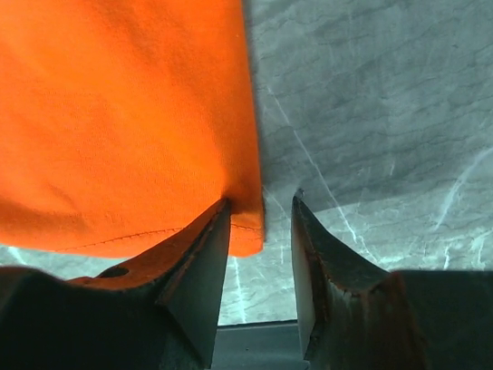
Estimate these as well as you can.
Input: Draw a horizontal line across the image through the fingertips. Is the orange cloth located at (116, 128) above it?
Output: yes
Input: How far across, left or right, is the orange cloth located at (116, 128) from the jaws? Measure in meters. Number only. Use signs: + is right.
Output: -0.049
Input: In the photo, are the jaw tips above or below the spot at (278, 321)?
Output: above
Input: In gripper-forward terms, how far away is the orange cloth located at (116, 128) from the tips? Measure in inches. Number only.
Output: 0.3
